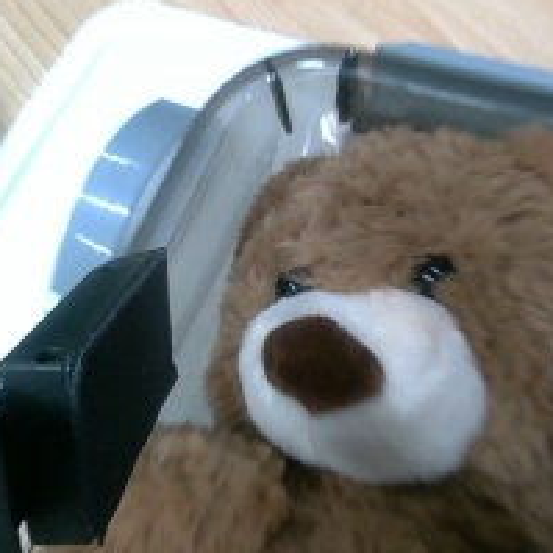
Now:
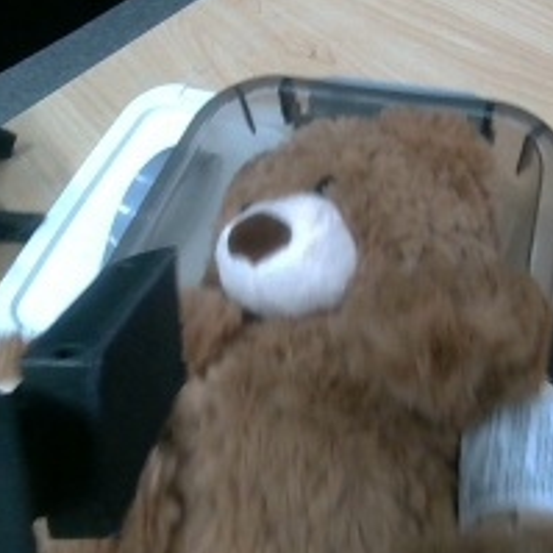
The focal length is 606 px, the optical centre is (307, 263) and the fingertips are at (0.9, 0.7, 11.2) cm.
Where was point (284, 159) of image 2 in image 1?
[358, 210]
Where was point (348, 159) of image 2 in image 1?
[473, 229]
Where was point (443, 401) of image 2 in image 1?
out of view
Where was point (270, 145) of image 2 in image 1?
[316, 153]
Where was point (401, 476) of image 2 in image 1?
out of view
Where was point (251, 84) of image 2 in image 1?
[291, 57]
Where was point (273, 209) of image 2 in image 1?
[348, 320]
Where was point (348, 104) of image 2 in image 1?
[450, 104]
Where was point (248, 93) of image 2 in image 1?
[286, 69]
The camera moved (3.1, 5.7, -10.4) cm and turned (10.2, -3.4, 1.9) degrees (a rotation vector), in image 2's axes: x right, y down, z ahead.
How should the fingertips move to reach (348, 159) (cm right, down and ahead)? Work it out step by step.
Same point in image 1: (473, 229)
Lens distortion: small
With the camera's turn undone = (473, 229) rotated by (-10.2, 3.4, -1.9) degrees = (514, 331)
Shift in y = 331 - 159 = 172 px
Pixels from centre = 331 - 263 = 68 px
Depth = (focal length * move down - pixels from centre * move ahead) / shift = (606 * 5.7 - 68 * (-10.4)) / 172 = (3454.2 - (-707.2)) / 172 = 4161.4 / 172 = 24.2 cm
Right of the camera = (x - centre x) * depth / focal length = (348 - 307) * 24.2 / 606 = 1.6 cm
Down from the camera = (y - centre y) * depth / focal length = (159 - 263) * 24.2 / 606 = -4.2 cm
From the fingertips = (right, down, depth) - fingertips = (1.6, -4.2, 24.2) - (0.9, 0.7, 11.2) = (0.7, -4.9, 13.0) cm
Between the fingers? no
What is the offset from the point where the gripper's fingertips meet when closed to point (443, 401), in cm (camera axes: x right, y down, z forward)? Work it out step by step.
Same point in image 1: out of view, so can't triangulate
Depth by eye: about 19.0 cm
Right of the camera = (x - centre x) * depth / focal length = (443 - 307) * 19.0 / 606 = 4.3 cm
Down from the camera = (y - centre y) * depth / focal length = (401 - 263) * 19.0 / 606 = 4.3 cm
From the fingertips = (right, down, depth) - fingertips = (4.3, 4.3, 19.0) - (0.9, 0.7, 11.2) = (3.4, 3.6, 7.8) cm
Between the fingers? no
